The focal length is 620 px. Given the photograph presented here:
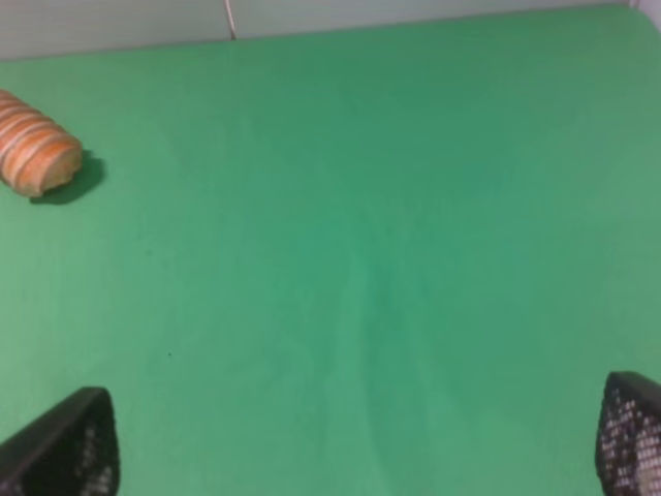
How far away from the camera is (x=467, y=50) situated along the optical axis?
0.622 m

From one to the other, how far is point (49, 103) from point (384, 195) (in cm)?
35.5

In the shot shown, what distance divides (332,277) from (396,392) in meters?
0.100

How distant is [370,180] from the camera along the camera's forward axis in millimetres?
507

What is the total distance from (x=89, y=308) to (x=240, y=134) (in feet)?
0.683

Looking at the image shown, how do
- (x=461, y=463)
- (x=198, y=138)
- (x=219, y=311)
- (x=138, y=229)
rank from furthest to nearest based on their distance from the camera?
(x=198, y=138) > (x=138, y=229) > (x=219, y=311) > (x=461, y=463)

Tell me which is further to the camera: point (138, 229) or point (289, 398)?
point (138, 229)

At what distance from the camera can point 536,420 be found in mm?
361

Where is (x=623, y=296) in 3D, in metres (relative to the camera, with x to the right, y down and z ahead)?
(0.195, 0.029, 0.414)

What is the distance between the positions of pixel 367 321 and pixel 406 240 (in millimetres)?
79

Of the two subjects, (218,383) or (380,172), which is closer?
(218,383)

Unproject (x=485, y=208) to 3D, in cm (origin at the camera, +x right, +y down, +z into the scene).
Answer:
(12.1, -3.4, 47.7)

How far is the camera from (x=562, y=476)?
33.9cm

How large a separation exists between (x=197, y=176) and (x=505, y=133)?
264mm

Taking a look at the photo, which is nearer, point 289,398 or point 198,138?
point 289,398

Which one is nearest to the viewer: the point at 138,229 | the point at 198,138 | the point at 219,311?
the point at 219,311

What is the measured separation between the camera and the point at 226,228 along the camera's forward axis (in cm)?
48.3

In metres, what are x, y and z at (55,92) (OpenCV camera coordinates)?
(-0.272, -0.160, 0.627)

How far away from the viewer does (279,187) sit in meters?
0.510

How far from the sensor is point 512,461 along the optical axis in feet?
1.136

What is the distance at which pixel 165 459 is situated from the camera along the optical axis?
1.190 feet

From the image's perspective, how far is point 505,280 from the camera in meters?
0.430

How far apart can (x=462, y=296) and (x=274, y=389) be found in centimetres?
14.1
